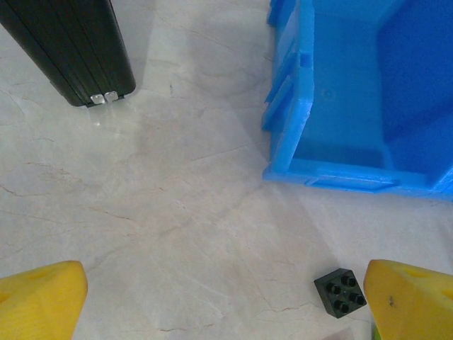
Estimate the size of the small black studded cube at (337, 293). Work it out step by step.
True span ~ 3.6 cm
Endpoints: (322, 301), (358, 284)
Span in the image = sqrt((358 - 322)**2 + (301 - 284)**2) = 40 px
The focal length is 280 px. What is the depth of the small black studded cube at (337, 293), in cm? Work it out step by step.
Depth = focal length * true span / span in the image = 280 * 3.6 / 40 = 25.2 cm
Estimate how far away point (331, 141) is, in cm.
29.8
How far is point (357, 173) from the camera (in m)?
0.235
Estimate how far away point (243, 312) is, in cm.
24.9
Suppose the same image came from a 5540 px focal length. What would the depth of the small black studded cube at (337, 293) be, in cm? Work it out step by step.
Depth = focal length * true span / span in the image = 5540 * 3.6 / 40 = 498.6 cm
